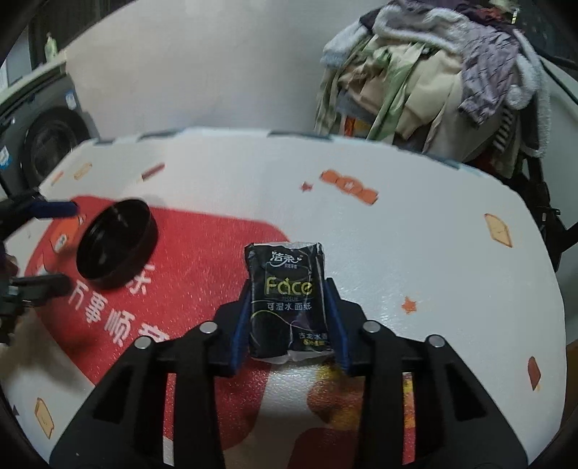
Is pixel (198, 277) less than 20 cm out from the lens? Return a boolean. True
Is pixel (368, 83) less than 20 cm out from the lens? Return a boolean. False
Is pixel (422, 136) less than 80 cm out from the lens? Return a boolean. True
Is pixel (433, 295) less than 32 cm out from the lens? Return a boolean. True
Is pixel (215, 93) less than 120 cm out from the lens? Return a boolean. True
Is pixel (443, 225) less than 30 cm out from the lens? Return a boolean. True
